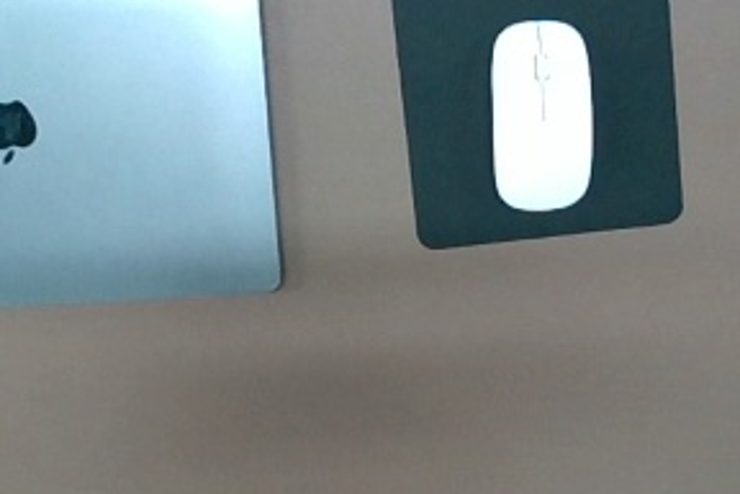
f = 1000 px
Question: Would a computed width ratio of the silver laptop over the white mouse below one be a mistake?
a) yes b) no
Answer: a

Question: A tally swapped the sizes of the two items. Which item, the white mouse or the silver laptop, did it record as the large one?
a) the silver laptop b) the white mouse
Answer: b

Question: To move the view from the silver laptop over to the white mouse, should the frame pan right or left?
a) right b) left
Answer: a

Question: If this photo were mirrored left-to-right, would the white mouse then appear to the right of the silver laptop?
a) yes b) no
Answer: b

